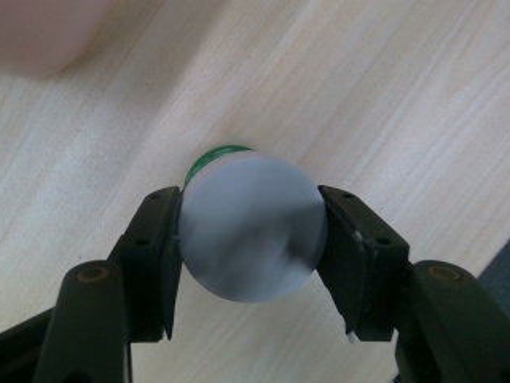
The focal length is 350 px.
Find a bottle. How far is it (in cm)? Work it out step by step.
Position in the image: (254, 219)
Edges: (180, 214), (326, 238)
Apparent size = sqrt((326 - 180)**2 + (238 - 214)**2) = 148 px
True size ~ 3.9 cm
Distance = focal length * true size / apparent size = 350 * 3.9 / 148 = 9.2 cm
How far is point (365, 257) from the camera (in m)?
0.074
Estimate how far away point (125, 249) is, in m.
0.073
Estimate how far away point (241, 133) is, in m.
0.145
